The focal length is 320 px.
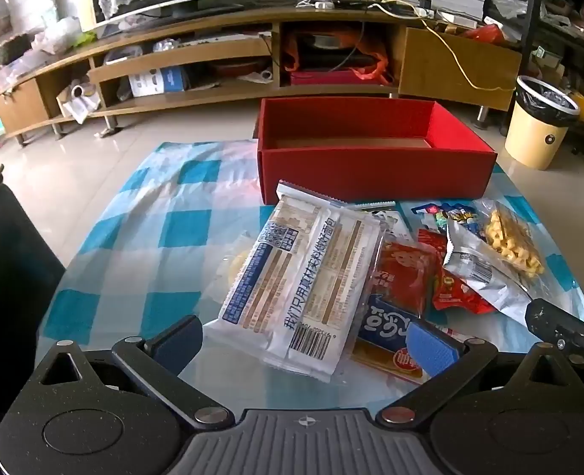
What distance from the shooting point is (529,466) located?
0.106ft

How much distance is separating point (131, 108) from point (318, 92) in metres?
0.68

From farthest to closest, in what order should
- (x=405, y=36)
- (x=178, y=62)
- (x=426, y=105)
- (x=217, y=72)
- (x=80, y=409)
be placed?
(x=217, y=72) > (x=178, y=62) > (x=405, y=36) > (x=426, y=105) > (x=80, y=409)

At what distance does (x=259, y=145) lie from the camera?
1.049 ft

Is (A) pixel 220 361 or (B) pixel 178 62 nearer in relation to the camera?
(A) pixel 220 361

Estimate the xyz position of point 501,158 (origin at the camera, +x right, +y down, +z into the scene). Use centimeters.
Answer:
(71.5, -27.8, 89.1)

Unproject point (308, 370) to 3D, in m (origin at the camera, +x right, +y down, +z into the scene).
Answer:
(0.010, 0.085, 0.191)

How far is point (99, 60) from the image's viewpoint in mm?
876

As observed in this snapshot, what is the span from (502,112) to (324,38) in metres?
0.75

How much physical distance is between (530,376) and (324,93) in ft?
3.43

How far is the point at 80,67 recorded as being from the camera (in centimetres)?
107.2

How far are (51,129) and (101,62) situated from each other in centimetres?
73.9

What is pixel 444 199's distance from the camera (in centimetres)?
36.2

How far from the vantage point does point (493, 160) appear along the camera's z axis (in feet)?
1.05

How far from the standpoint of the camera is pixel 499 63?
2.455 feet

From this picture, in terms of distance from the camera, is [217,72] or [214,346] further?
[217,72]

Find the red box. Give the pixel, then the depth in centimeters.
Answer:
(375, 169), 33.0 centimeters

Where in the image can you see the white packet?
[303,275]

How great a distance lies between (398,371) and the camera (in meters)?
0.21
